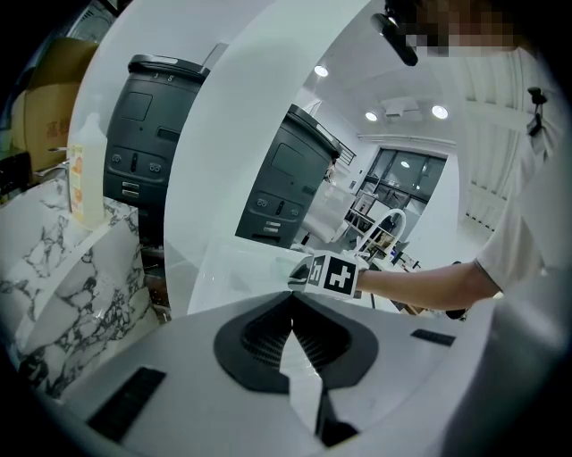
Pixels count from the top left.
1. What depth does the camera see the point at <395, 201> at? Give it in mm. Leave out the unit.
4585
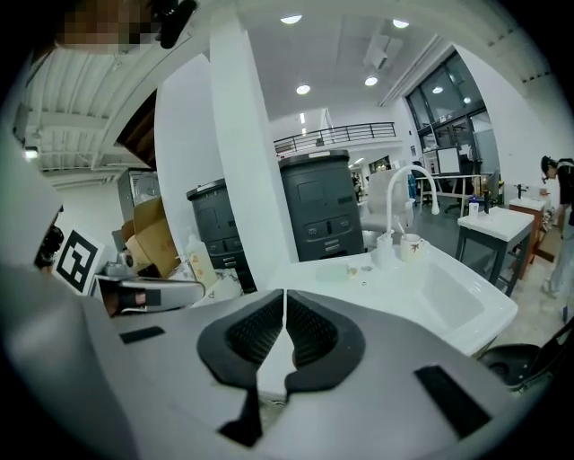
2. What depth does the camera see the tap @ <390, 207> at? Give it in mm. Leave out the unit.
393
